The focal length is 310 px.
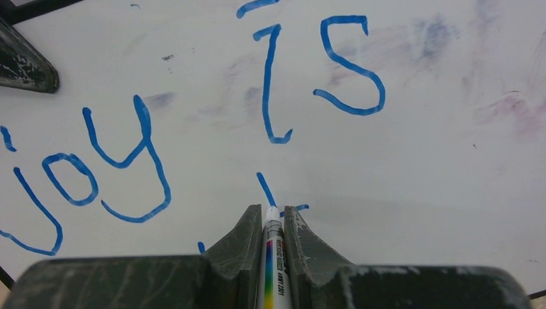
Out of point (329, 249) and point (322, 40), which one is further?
point (322, 40)

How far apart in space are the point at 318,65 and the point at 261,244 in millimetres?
94

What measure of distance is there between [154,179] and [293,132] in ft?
0.27

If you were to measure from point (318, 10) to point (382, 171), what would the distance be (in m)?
0.10

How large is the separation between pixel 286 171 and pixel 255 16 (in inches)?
3.26

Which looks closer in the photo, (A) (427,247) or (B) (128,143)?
(B) (128,143)

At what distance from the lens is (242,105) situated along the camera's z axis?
0.531 feet

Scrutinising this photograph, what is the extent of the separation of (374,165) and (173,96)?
0.12m

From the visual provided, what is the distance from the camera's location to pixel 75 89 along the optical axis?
153 millimetres

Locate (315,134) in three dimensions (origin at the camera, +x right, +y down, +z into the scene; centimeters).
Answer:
(2.3, -1.1, 17.0)

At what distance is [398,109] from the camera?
0.552 feet

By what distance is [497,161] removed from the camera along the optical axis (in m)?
0.19

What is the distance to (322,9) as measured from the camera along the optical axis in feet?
0.48

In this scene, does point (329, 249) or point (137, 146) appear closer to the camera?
point (329, 249)

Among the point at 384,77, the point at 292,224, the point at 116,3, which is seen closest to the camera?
the point at 292,224

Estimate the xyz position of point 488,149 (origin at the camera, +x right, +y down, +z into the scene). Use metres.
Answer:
(0.130, -0.003, 0.182)

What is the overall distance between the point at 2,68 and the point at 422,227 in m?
0.24

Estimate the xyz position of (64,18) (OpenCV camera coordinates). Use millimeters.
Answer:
(-94, -61, 141)

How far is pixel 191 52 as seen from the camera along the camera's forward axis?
0.15 m

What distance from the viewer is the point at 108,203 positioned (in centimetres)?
17.7

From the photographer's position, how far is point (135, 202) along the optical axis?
17.8 cm

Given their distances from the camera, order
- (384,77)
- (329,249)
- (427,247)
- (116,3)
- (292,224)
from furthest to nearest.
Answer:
(427,247), (384,77), (116,3), (292,224), (329,249)

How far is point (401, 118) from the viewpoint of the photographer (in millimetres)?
170
